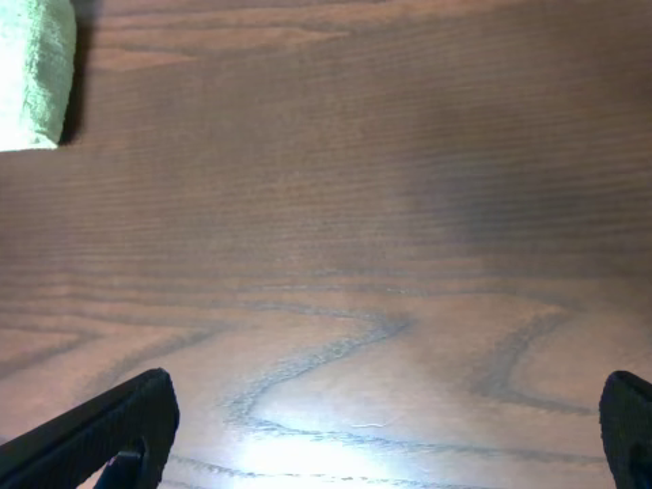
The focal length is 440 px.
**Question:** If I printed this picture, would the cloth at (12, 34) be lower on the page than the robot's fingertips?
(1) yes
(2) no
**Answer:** 2

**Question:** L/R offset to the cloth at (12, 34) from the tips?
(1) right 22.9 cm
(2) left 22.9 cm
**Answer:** 2

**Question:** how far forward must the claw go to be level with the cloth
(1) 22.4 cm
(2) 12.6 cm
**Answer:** 1

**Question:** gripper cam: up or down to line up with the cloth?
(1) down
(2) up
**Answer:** 2

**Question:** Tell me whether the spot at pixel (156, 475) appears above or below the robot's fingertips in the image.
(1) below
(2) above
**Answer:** 1

